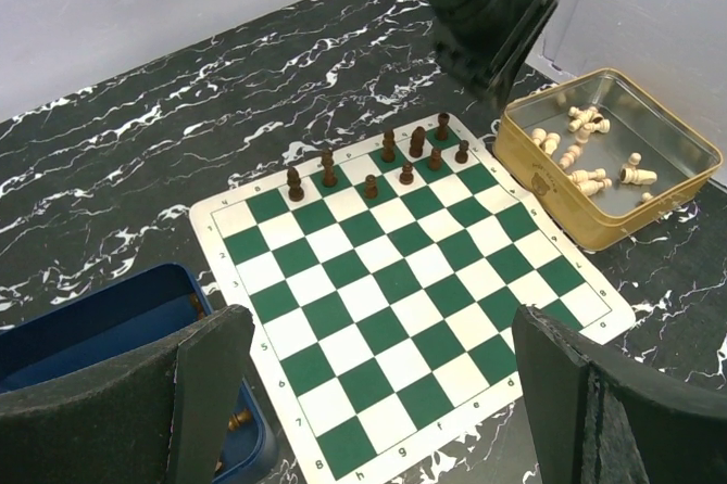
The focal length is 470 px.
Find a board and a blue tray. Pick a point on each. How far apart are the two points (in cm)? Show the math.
Board: pixel (381, 282), depth ~ 45.6 cm
Blue tray: pixel (123, 317), depth ~ 41.2 cm
Difference across the image ~ 22.8 cm
Depth difference = 45.6 - 41.2 = 4.4 cm
Straight-line distance = sqrt(difference across the image**2 + depth difference**2) = sqrt(22.8**2 + 4.4**2) = 23.2 cm
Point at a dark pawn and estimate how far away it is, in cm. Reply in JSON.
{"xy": [408, 165], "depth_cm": 51.0}
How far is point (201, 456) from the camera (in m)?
0.113
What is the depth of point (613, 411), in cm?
8.1
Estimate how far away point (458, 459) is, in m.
0.374
